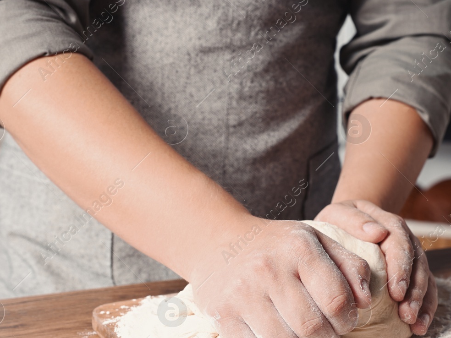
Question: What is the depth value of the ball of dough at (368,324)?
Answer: 75.8 cm from the camera.

